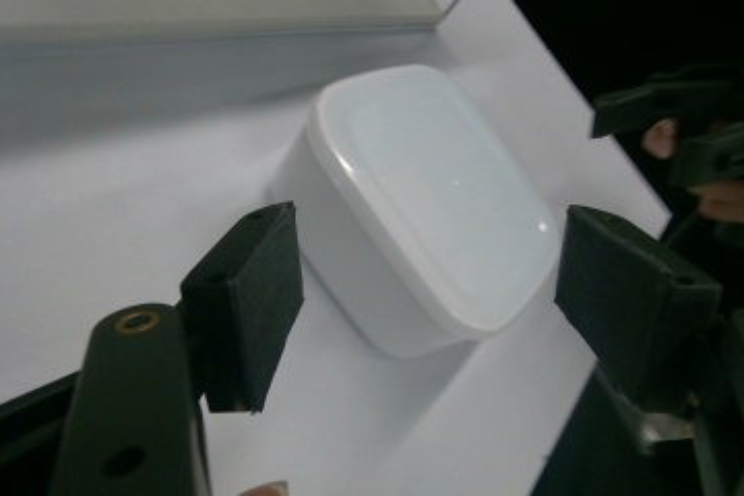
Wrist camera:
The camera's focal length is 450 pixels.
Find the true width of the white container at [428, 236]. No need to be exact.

12 centimetres, roughly.

